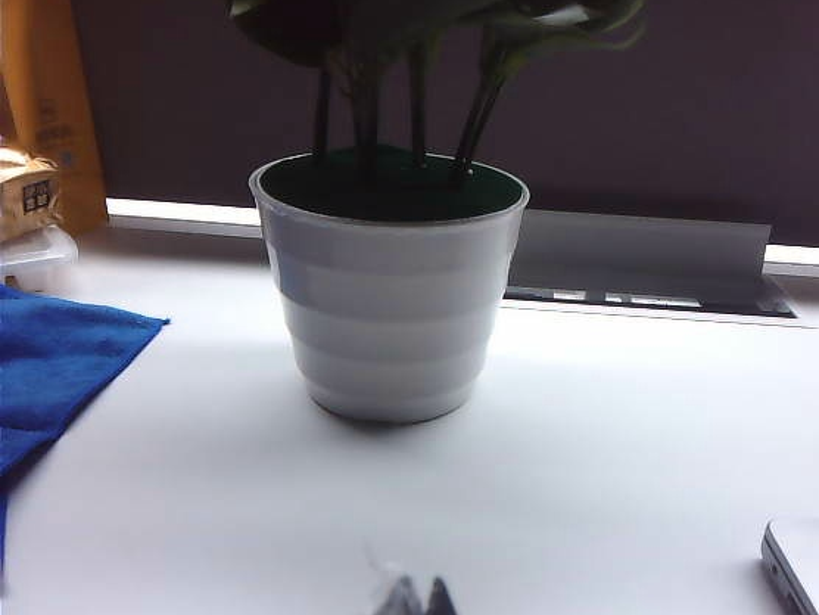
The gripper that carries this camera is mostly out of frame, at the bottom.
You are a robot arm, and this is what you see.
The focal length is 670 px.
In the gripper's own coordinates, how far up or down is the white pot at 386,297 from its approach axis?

The TCP, moving up or down in the tool frame to center on the white pot at 386,297, needs to go 7.1 centimetres down.

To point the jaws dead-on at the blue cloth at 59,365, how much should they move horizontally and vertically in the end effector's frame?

The gripper should go 26.2 centimetres left and 14.2 centimetres down.

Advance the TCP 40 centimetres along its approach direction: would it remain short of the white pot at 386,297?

No

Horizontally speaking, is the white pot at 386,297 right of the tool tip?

No

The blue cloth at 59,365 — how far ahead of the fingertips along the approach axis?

Roughly 29.6 centimetres.

